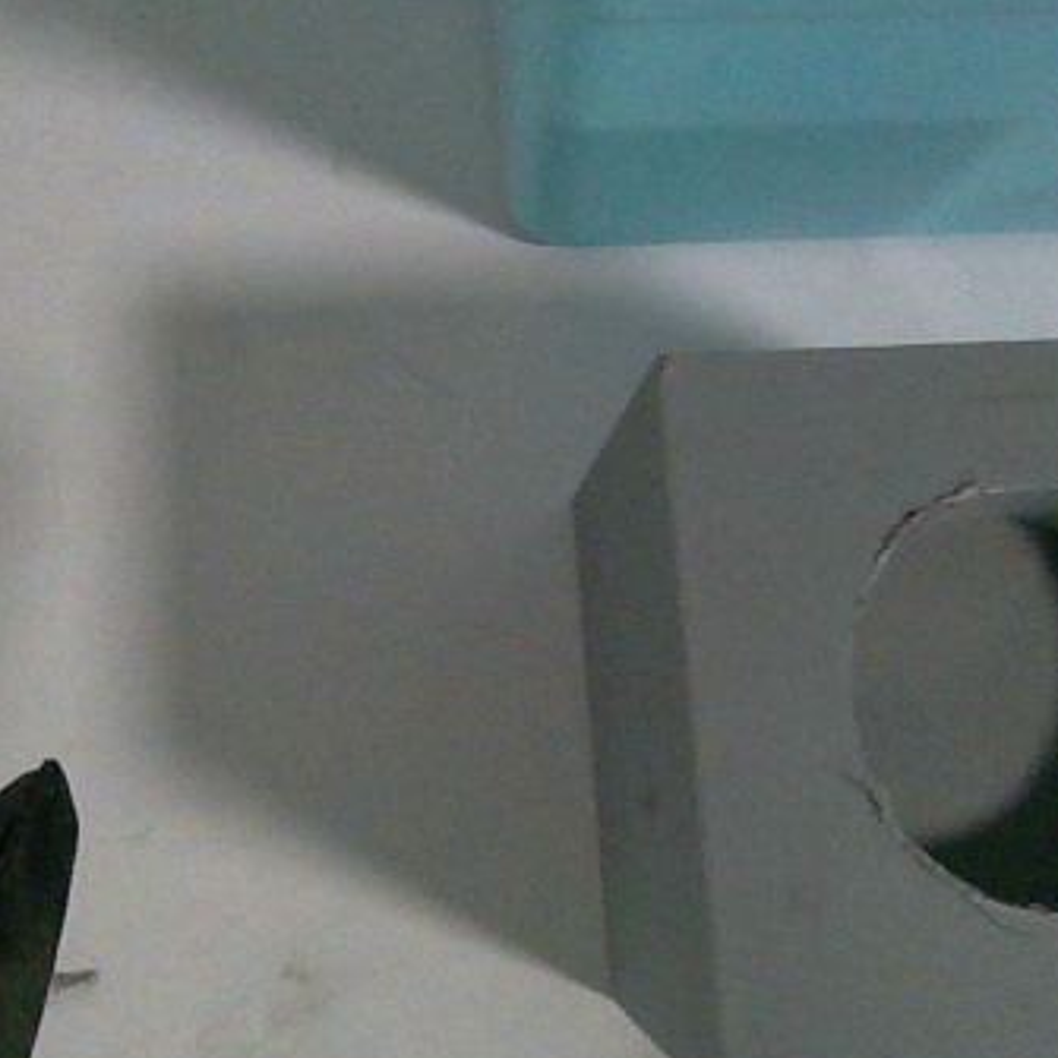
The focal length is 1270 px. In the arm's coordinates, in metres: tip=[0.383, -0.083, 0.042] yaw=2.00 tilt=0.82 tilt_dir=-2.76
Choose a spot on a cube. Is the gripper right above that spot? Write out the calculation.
Cube: pixel (797, 693)
Going straight down, the gripper lands at: (448, 845)
Error right in the picture ≈ 0.035 m
Error up in the picture ≈ 0.015 m
Picture right, in the arm's axes = (cos(yaw), sin(yaw)) = (cos(2.00), sin(2.00)) = (-0.416, 0.909)
Picture up, in the arm's axes = (-sin(yaw), cos(yaw)) = (-0.909, -0.416)
Move = error right × picture right + error up × picture up = 0.035 × (-0.416, 0.909) + 0.015 × (-0.909, -0.416) = (-0.028, 0.026) m
Goal = tip + move = (0.383, -0.083) + (-0.028, 0.026) = (0.355, -0.057) m
Distance to move = √((-0.028)² + 0.026²) = 0.038 m
Lined up (within 0.02 m)? 0.038 ≥ 0.02, so no
